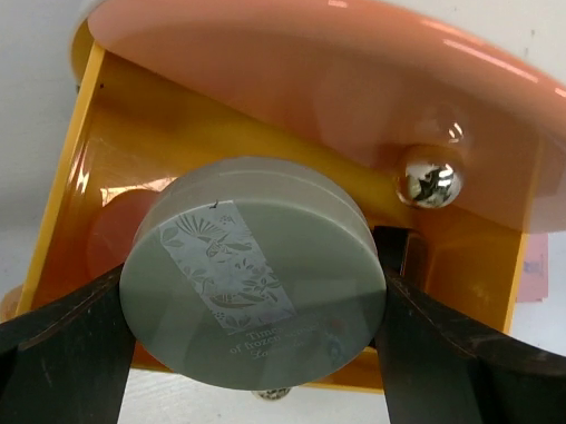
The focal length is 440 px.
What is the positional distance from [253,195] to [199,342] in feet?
0.168

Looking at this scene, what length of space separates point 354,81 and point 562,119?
54mm

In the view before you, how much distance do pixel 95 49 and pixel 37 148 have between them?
172 millimetres

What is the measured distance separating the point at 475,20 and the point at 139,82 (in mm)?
158

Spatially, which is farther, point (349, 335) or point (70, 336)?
point (349, 335)

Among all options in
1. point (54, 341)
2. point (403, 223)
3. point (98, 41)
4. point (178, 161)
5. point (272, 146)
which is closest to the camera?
point (54, 341)

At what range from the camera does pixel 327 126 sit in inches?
5.93

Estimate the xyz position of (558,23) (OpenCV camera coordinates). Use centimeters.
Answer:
(6.6, -4.5, 10.6)

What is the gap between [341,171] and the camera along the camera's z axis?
0.843ft

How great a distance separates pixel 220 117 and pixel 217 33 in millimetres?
115

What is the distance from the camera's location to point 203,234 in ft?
0.355

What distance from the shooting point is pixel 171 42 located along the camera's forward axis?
124 mm

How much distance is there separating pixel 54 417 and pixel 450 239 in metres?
0.228

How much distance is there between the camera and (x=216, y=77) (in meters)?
0.136

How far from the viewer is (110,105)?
0.664ft

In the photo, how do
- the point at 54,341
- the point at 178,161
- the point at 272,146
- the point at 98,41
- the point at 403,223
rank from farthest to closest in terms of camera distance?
1. the point at 403,223
2. the point at 272,146
3. the point at 178,161
4. the point at 98,41
5. the point at 54,341

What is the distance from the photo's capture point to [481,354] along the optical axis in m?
0.074

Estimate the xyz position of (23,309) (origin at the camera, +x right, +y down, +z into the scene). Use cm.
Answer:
(-8.1, 3.1, 13.3)

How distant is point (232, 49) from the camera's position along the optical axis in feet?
0.391

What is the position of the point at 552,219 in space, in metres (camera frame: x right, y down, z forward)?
(0.114, 0.003, 0.187)

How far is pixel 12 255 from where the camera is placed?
0.271 m

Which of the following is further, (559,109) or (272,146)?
(272,146)

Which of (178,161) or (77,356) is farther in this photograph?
(178,161)
